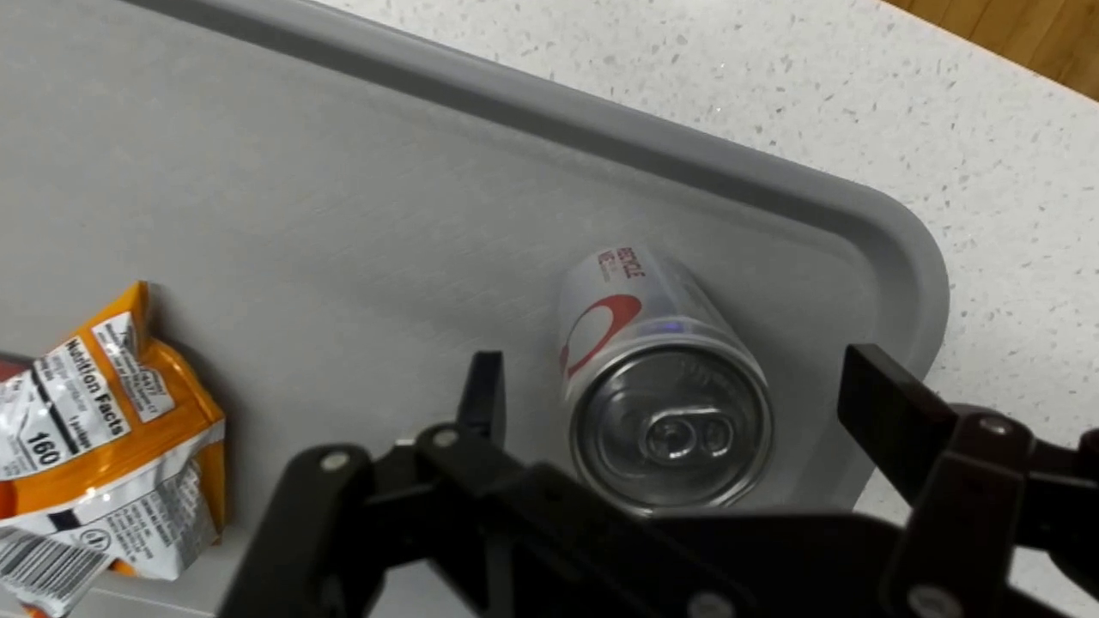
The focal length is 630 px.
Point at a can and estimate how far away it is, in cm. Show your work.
Position in the image: (665, 383)
Endpoints: (563, 388), (758, 365)
Size in pixels = √((758 − 563)² + (388 − 365)²) = 196 px
Actual size ≈ 5.0 cm
Distance from the camera = focal length × actual size ÷ size in pixels = 630 × 5.0 ÷ 196 = 16.1 cm
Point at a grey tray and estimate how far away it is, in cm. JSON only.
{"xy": [356, 187], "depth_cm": 24.3}
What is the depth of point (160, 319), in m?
0.26
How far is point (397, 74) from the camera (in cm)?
22.2
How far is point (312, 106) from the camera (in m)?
0.23
